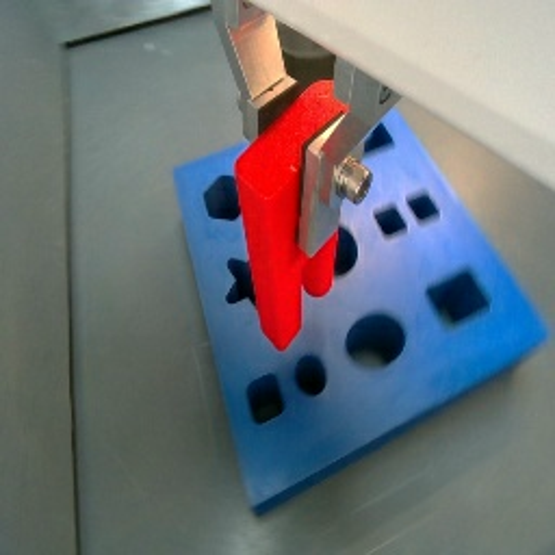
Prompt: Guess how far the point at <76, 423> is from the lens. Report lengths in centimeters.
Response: 27.0

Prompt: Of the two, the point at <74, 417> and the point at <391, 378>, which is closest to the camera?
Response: point at <391, 378>

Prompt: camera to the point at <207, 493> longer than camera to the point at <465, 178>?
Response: No.

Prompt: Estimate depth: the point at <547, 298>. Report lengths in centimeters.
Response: 30.8

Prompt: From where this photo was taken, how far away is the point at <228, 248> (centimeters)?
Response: 27.7

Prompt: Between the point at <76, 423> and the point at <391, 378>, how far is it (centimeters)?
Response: 24.4

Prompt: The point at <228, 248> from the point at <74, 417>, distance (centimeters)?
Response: 16.1

